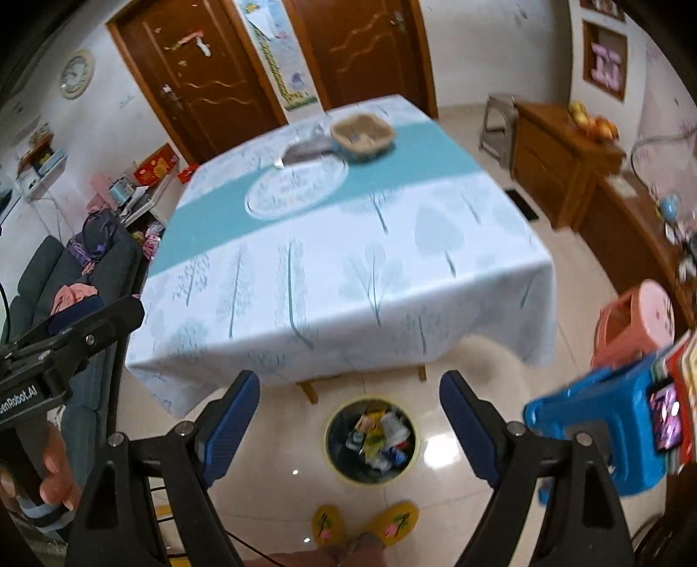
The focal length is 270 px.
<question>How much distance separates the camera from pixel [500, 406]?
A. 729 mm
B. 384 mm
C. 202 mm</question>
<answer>A</answer>
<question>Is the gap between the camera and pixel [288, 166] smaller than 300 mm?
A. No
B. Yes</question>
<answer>A</answer>
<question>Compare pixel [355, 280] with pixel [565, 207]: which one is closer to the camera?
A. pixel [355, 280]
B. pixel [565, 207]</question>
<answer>A</answer>
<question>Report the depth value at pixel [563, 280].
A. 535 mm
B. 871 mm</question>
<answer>B</answer>
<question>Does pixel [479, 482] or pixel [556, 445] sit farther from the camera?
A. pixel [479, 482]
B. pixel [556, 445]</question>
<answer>A</answer>
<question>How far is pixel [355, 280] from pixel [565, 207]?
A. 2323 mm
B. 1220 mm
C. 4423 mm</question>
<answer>B</answer>
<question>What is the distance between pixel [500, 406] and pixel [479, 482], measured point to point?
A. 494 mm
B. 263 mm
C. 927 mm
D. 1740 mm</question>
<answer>B</answer>
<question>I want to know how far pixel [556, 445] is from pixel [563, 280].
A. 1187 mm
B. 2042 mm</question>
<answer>A</answer>
